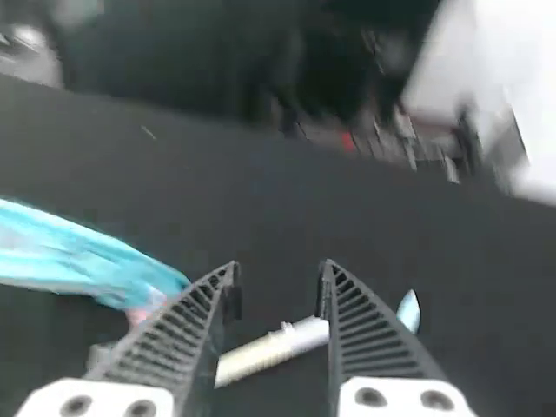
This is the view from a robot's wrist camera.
depth order the point at (43, 370) vs the point at (111, 215) - farther: The point at (111, 215)
nearest pick (the point at (188, 375), the point at (69, 243)): The point at (188, 375)
the point at (77, 53) depth estimate: 68.9 centimetres
the point at (510, 402) z distance from camera: 29.9 centimetres
the point at (305, 399) distance from viewpoint: 29.1 centimetres
